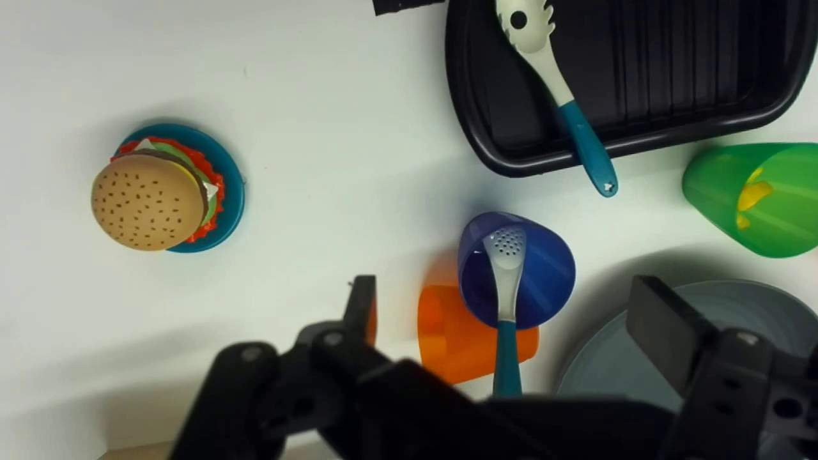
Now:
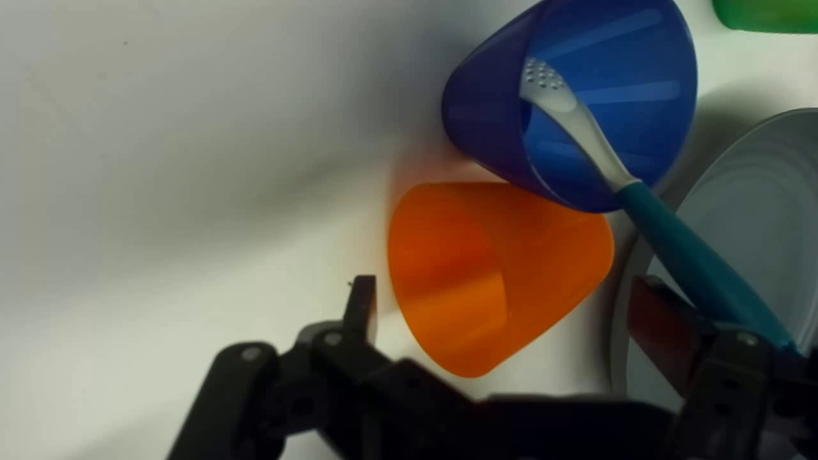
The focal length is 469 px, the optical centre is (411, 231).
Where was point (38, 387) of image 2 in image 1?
[247, 330]
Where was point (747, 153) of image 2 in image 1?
[694, 292]
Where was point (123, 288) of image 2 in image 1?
[286, 296]
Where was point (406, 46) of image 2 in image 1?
[444, 202]
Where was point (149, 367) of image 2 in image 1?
[291, 333]
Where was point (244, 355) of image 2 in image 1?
on the gripper
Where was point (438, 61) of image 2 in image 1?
[462, 210]
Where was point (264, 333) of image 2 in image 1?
hidden
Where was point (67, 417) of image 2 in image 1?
hidden
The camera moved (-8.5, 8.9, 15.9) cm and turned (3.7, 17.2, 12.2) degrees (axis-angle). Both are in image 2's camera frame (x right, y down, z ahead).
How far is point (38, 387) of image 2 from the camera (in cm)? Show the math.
In image 1: (247, 330)
Lens distortion: small
With the camera's turn undone = (247, 330) rotated by (-3.7, -17.2, -12.2) degrees = (95, 437)
Shift in x = 95 − 38 = 57 px
Pixels from centre = 95 − 411 = -316 px
Depth = (focal length × move right − pixels from centre × move ahead) ÷ shift = (469 × (-8.5) − (-316) × 15.9) ÷ 57 = (-3986.5 − (-5024.4)) ÷ 57 = 1037.9 ÷ 57 = 18.2 cm
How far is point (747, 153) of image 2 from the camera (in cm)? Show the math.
In image 1: (694, 292)
Lens distortion: small
With the camera's turn undone = (694, 292) rotated by (-3.7, -17.2, -12.2) degrees = (537, 273)
Shift in x = 537 − 747 = -210 px
Pixels from centre = 537 − 411 = 126 px
Depth = (focal length × move right − pixels from centre × move ahead) ÷ shift = (469 × (-8.5) − 126 × 15.9) ÷ (-210) = (-3986.5 − 2003.4) ÷ (-210) = -5989.9 ÷ (-210) = 28.5 cm
